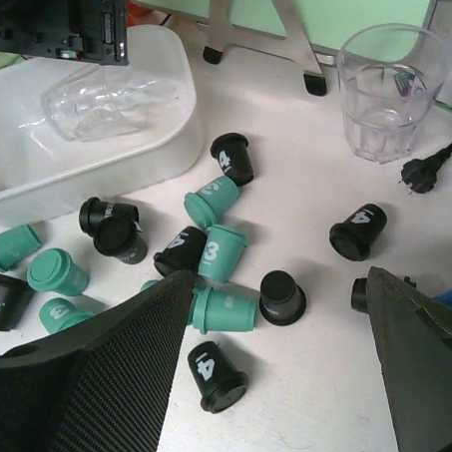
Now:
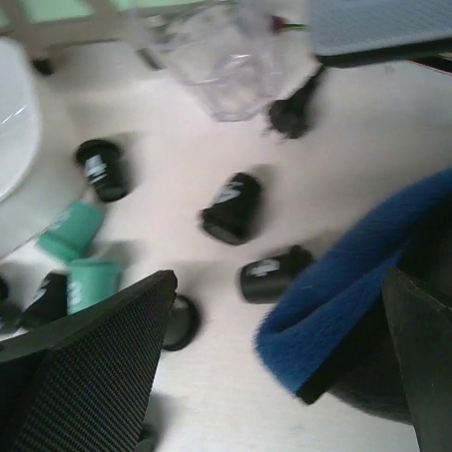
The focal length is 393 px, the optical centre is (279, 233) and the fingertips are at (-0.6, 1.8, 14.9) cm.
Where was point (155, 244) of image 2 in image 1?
[277, 235]
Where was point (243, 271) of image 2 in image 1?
[356, 283]
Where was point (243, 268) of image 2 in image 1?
[356, 280]
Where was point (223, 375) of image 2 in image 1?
[312, 358]
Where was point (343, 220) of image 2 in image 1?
[446, 270]
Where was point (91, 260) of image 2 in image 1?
[229, 229]
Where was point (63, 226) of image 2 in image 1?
[213, 195]
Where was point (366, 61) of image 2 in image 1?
out of view
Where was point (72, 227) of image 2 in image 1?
[218, 198]
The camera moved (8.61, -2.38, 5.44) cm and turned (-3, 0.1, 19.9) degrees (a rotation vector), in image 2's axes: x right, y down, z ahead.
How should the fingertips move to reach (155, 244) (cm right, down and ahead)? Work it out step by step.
Same point in image 1: (277, 235)
Lens distortion: small
Without the rotation = (277, 235) rotated by (3, -0.1, -19.9) degrees = (274, 216)
Parallax in x = 274 - 155 = 119 px
Pixels from centre = 274 - 279 = -5 px
Depth = (focal length · move right - pixels from centre · move ahead) / parallax = (393 · 8.61 - (-5) · 5.44) / 119 = (3383.73 - (-27.2)) / 119 = 3410.93 / 119 = 28.7 cm
Right of the camera = (x - centre x) · depth / focal length = (155 - 279) · 28.7 / 393 = -9.1 cm
Down from the camera = (y - centre y) · depth / focal length = (244 - 233) · 28.7 / 393 = 0.8 cm
Offset = (right, down, depth) - fingertips = (-9.1, 0.8, 28.7) - (-0.6, 1.8, 14.9) = (-8.5, -1.0, 13.8) cm
Between the fingers? no
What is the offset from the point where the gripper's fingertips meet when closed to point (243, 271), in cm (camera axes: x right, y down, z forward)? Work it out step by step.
Same point in image 1: (356, 283)
Lens distortion: small
Without the rotation = (356, 283) rotated by (3, -0.1, -19.9) degrees = (364, 234)
Parallax in x = 364 - 243 = 121 px
Pixels from centre = 364 - 279 = 85 px
Depth = (focal length · move right - pixels from centre · move ahead) / parallax = (393 · 8.61 - 85 · 5.44) / 121 = (3383.73 - 462.4) / 121 = 2921.33 / 121 = 24.1 cm
Right of the camera = (x - centre x) · depth / focal length = (243 - 279) · 24.1 / 393 = -2.2 cm
Down from the camera = (y - centre y) · depth / focal length = (271 - 233) · 24.1 / 393 = 2.3 cm
Offset = (right, down, depth) - fingertips = (-2.2, 2.3, 24.1) - (-0.6, 1.8, 14.9) = (-1.6, 0.5, 9.2) cm
Between the fingers? no
